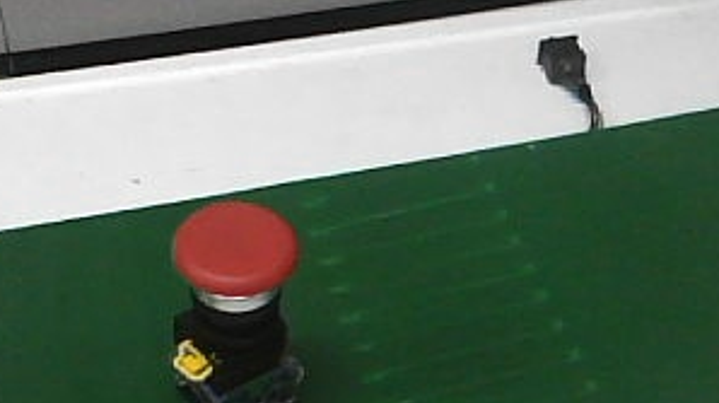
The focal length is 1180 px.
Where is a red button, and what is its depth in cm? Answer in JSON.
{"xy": [232, 249], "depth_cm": 33.9}
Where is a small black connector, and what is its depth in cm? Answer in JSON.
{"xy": [560, 56], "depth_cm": 62.4}
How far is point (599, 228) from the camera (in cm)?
46.2
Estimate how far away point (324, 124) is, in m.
0.605
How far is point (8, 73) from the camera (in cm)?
63.3
